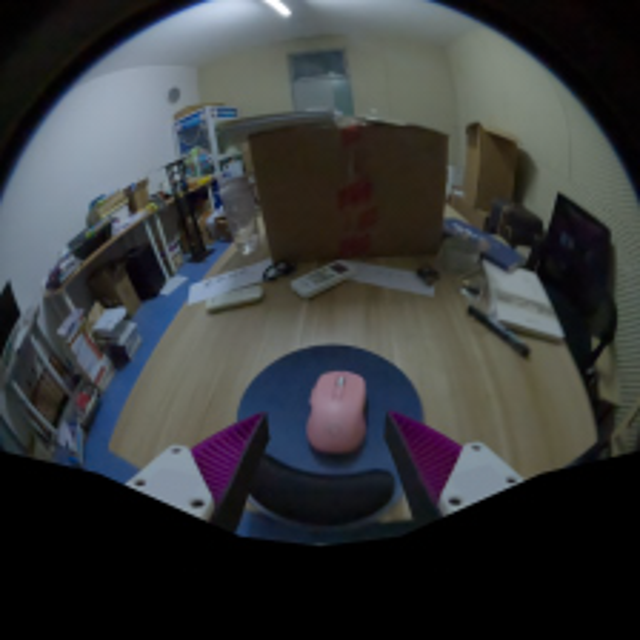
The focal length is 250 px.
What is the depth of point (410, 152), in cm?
40.3
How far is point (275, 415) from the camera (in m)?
0.288
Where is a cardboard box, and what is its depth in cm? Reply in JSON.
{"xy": [355, 190], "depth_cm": 46.1}
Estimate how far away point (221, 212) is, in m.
2.796
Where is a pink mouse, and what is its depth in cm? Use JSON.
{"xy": [335, 424], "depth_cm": 23.9}
